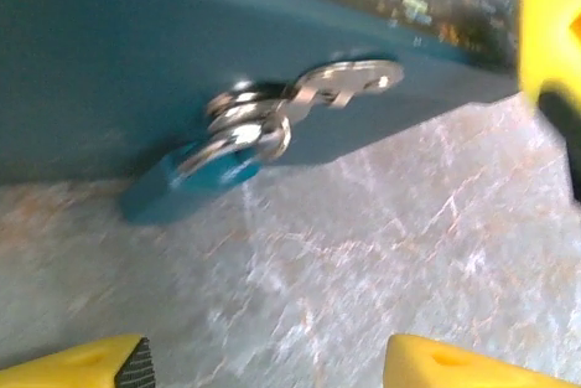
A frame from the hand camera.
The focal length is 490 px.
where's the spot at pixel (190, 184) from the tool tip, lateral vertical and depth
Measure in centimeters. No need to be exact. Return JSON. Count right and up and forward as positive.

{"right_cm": -2, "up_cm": 3, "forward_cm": 2}

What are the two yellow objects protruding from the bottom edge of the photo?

The gripper's fingers

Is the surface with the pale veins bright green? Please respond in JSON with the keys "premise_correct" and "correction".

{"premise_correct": false, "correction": "The veined surface is mostly grey, not bright green."}

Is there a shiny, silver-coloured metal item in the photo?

Yes, a shiny, silver-coloured metal item is visible.

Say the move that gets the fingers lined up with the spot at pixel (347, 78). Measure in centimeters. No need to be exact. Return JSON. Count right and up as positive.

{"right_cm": 1, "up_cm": 5}

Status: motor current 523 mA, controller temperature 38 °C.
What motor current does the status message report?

The reported motor current is 523 mA.

